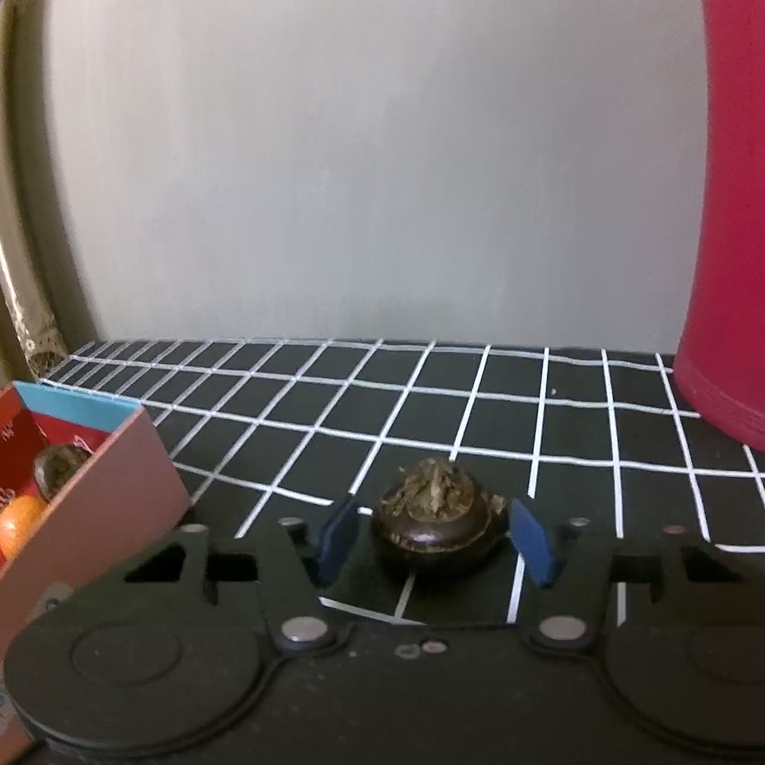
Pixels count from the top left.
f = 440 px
For the dark fruit located at (x=436, y=521), is its width over 5.9 centimetres? (yes/no) Answer: no
How far is the box from where the picture was taken? Answer: 13.8 centimetres
